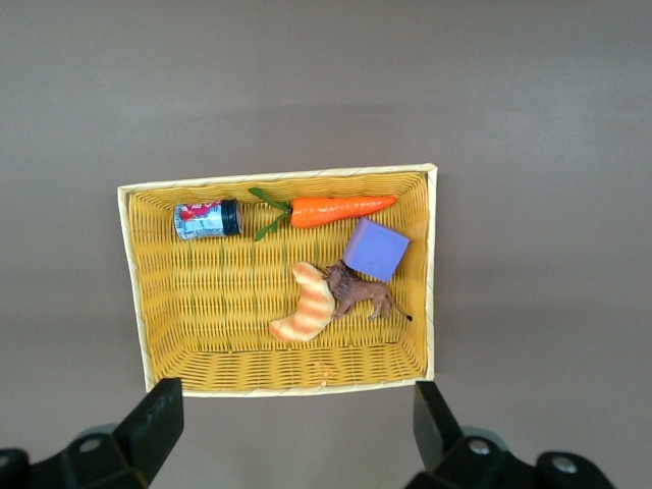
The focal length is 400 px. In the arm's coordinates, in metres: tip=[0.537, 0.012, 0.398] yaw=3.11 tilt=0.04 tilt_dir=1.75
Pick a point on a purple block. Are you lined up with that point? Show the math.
Purple block: pixel (374, 252)
Where the gripper would land: (315, 246)
Offset right in the image ≈ 0.074 m
Offset up in the image ≈ 0.001 m
Image right, in the arm's axes = (cos(yaw), sin(yaw)) = (cos(3.11), sin(3.11)) = (-1.000, 0.032)
Image up, in the arm's axes = (-sin(yaw), cos(yaw)) = (-0.032, -1.000)
Move = offset right × image right + offset up × image up = 0.074 × (-1.000, 0.032) + 0.001 × (-0.032, -1.000) = (-0.074, 0.001) m
Goal = tip + move = (0.537, 0.012) + (-0.074, 0.001) = (0.463, 0.013) m
Length of the move = √((-0.074)² + 0.001²) = 0.074 m
Lined up (within 0.02 m)? 0.074 ≥ 0.02, so no
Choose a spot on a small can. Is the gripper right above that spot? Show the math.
Small can: pixel (211, 219)
Where the gripper would land: (315, 246)
Offset right in the image ≈ -0.129 m
Offset up in the image ≈ 0.044 m
Image right, in the arm's axes = (cos(yaw), sin(yaw)) = (cos(3.11), sin(3.11)) = (-1.000, 0.032)
Image up, in the arm's axes = (-sin(yaw), cos(yaw)) = (-0.032, -1.000)
Move = offset right × image right + offset up × image up = -0.129 × (-1.000, 0.032) + 0.044 × (-0.032, -1.000) = (0.128, -0.048) m
Goal = tip + move = (0.537, 0.012) + (0.128, -0.048) = (0.665, -0.036) m
Length of the move = √(0.128² + (-0.048)²) = 0.137 m
Lined up (within 0.02 m)? 0.137 ≥ 0.02, so no
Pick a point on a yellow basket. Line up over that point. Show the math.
Yellow basket: pixel (209, 294)
Where the gripper would land: (315, 246)
Offset right in the image ≈ -0.153 m
Offset up in the image ≈ -0.068 m
Image right, in the arm's axes = (cos(yaw), sin(yaw)) = (cos(3.11), sin(3.11)) = (-1.000, 0.032)
Image up, in the arm's axes = (-sin(yaw), cos(yaw)) = (-0.032, -1.000)
Move = offset right × image right + offset up × image up = -0.153 × (-1.000, 0.032) + (-0.068) × (-0.032, -1.000) = (0.155, 0.063) m
Goal = tip + move = (0.537, 0.012) + (0.155, 0.063) = (0.692, 0.075) m
Length of the move = √(0.155² + 0.063²) = 0.167 m
Lined up to begin with (within 0.02 m)? 0.167 ≥ 0.02, so no
